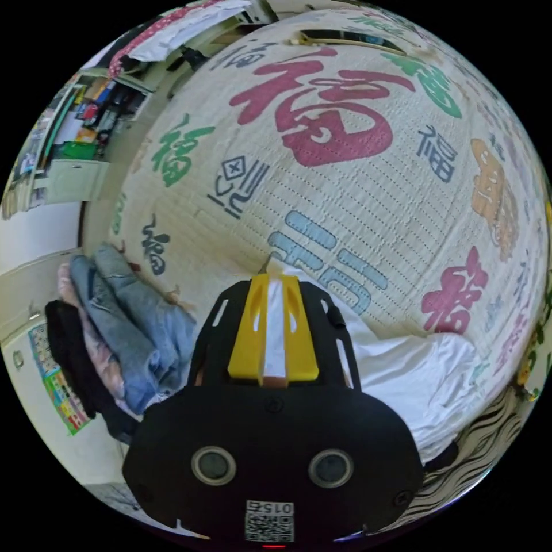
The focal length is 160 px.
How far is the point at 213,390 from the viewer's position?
0.047 meters

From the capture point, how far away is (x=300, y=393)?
48 mm
